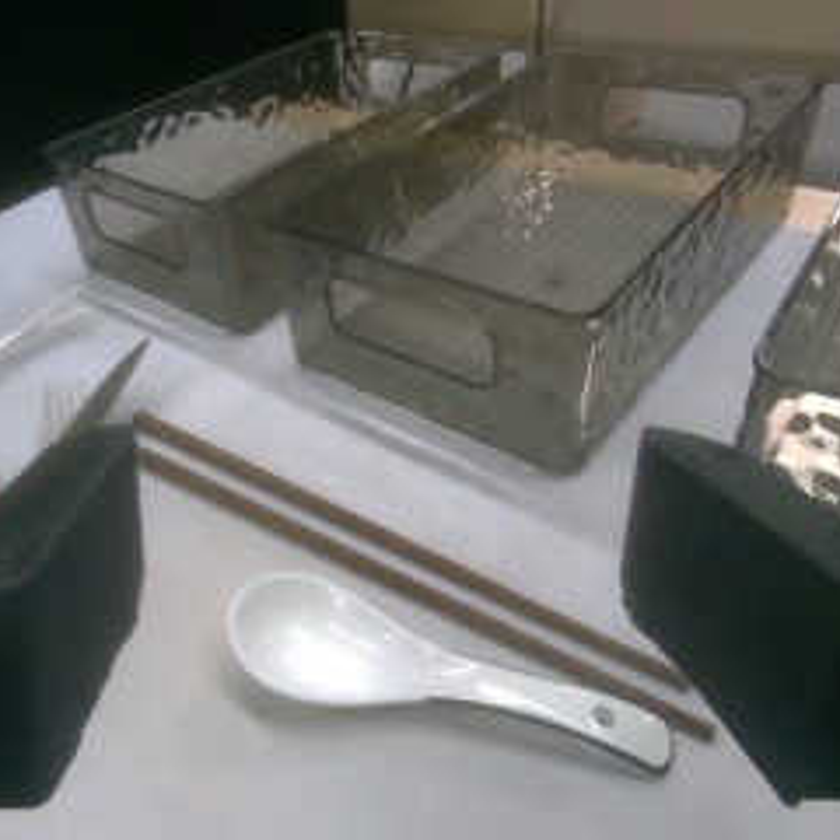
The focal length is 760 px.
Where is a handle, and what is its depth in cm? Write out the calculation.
Position in the image: (586, 712)
Opposite edges: (450, 673), (669, 745)
Size in pixels = sqrt((669 - 450)^2 + (745 - 673)^2) = 231 px
Real size ≈ 6.3 cm
Depth = focal length * real size / size in pixels = 760 * 6.3 / 231 = 20.7 cm
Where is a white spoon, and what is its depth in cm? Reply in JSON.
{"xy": [323, 649], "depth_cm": 24.9}
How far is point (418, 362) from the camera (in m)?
0.319
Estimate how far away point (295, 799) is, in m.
0.221
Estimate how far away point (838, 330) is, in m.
0.345
